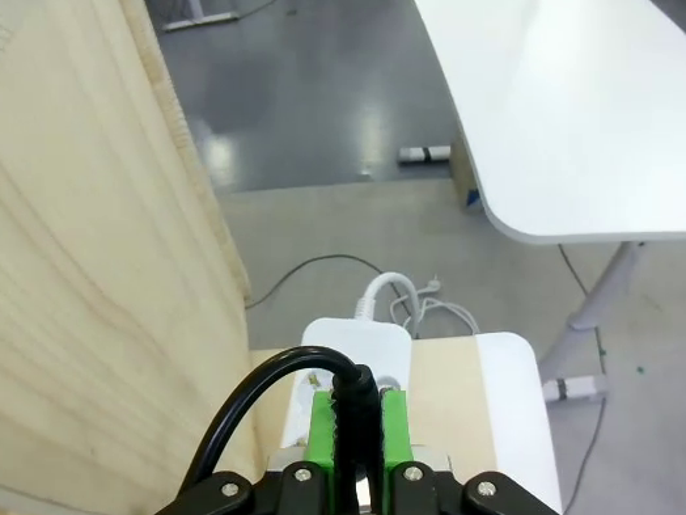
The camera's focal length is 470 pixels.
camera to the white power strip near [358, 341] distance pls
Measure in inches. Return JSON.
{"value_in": 11.1}
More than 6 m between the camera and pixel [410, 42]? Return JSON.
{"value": false}
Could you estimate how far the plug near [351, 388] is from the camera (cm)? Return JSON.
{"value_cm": 13.0}
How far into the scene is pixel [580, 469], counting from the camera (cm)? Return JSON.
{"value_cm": 108.2}
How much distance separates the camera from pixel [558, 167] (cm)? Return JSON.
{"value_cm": 50.4}
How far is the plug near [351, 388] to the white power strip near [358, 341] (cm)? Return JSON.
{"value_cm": 15.4}
